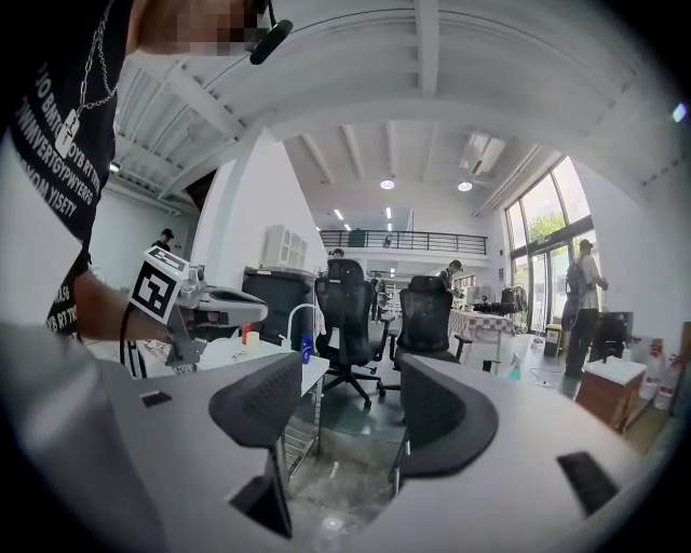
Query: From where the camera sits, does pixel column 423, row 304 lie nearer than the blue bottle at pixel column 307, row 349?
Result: nope
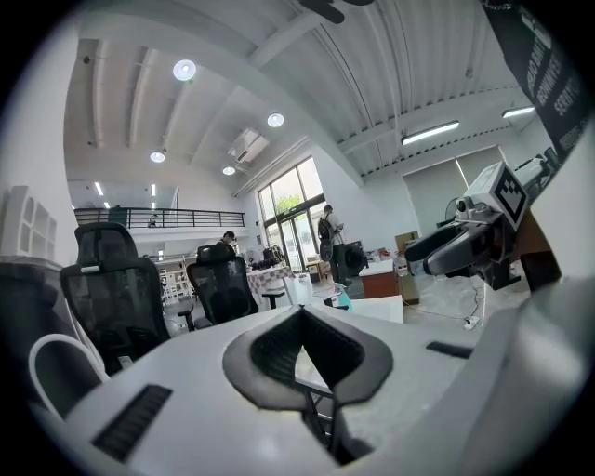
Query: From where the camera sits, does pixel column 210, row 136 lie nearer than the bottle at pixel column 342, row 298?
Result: nope
